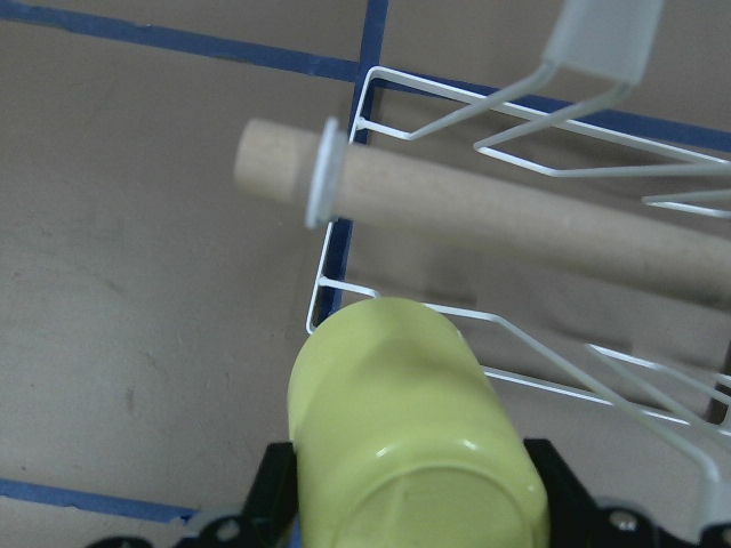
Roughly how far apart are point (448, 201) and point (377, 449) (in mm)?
61

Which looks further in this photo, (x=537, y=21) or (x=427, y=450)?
(x=537, y=21)

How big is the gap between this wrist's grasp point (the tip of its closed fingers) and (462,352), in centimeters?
3.8

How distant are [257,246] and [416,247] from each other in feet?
0.259

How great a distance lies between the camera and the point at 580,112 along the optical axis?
10.14 inches

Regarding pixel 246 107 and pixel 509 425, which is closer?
pixel 509 425

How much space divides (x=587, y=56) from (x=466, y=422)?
83 millimetres

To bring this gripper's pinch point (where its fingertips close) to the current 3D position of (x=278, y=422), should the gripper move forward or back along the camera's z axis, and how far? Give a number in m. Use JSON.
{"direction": "forward", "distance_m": 0.112}

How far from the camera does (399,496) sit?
117 mm

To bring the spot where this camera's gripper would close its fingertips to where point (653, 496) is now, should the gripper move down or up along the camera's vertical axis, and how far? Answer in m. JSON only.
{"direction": "down", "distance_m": 0.060}

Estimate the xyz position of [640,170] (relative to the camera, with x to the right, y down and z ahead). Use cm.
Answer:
(13.5, -5.1, 26.3)

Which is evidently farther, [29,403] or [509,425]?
[29,403]

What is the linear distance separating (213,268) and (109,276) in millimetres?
52

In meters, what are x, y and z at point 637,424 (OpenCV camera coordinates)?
(0.140, 0.078, 0.276)

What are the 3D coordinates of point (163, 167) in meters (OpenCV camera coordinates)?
(-0.100, -0.052, 0.260)

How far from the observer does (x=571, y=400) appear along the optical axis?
274mm

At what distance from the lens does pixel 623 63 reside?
10.6 centimetres

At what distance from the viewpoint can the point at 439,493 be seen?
0.117 m

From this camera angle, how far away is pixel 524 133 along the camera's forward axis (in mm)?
259

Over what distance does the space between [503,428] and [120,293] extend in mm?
209

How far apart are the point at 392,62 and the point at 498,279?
118 mm

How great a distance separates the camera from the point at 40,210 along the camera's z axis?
0.260 m

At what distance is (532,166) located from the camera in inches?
10.26

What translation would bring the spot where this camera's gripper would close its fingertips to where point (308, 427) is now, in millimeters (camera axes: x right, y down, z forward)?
(-28, -16, -16)

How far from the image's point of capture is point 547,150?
0.261 m
